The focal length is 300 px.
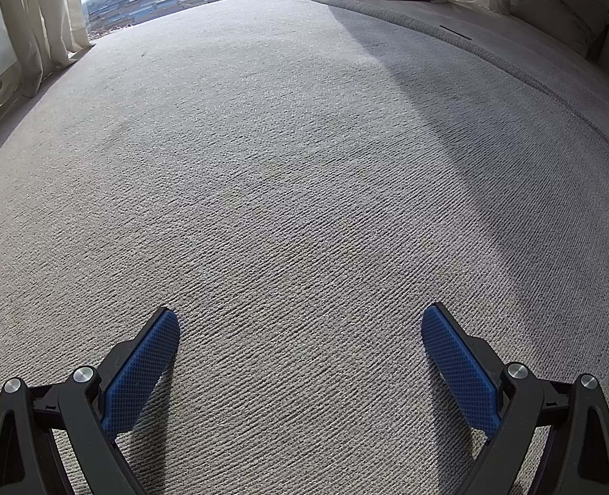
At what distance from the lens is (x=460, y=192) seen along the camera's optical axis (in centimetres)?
15.9

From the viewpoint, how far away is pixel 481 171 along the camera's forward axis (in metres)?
0.169

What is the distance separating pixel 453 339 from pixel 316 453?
65 mm

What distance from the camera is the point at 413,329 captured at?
0.119m

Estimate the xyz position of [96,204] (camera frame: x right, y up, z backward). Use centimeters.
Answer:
(-13.7, 2.6, -16.1)

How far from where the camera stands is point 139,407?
0.253 ft

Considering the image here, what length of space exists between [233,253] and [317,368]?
6.6 centimetres

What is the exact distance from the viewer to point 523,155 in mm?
178

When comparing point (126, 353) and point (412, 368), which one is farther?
point (412, 368)

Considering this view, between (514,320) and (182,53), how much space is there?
1.360 ft

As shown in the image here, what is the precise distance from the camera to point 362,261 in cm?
13.8

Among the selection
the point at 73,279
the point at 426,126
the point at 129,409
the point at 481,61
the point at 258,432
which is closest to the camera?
the point at 129,409

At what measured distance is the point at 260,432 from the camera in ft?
0.322

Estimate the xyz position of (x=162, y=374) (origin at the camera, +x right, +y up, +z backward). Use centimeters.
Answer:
(-6.0, -5.5, -10.9)

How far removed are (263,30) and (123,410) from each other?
429mm

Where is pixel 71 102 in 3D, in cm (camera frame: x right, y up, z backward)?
(-28.9, 17.1, -25.2)

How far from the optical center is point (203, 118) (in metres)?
0.207

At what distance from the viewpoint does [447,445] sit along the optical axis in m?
0.090

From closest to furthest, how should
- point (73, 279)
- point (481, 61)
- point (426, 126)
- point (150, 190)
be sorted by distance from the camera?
point (73, 279) → point (150, 190) → point (426, 126) → point (481, 61)

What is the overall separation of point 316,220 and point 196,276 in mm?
65

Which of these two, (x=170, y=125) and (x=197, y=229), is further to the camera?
(x=170, y=125)

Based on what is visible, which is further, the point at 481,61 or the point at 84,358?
the point at 481,61

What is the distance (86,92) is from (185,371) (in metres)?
0.363
